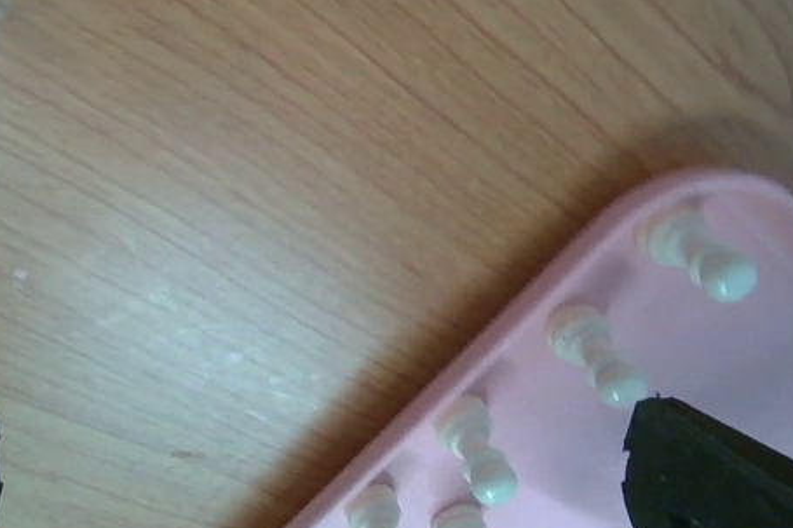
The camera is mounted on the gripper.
The small cream pawn located at 373,513 lies to the gripper's right.
The forward distance from the fingertips along the gripper's axis to the pink tray located at 776,365 is 3.6 inches.
Along where the gripper points, the separation between its tips and the small cream pawn located at 373,513 is 2.4 inches.
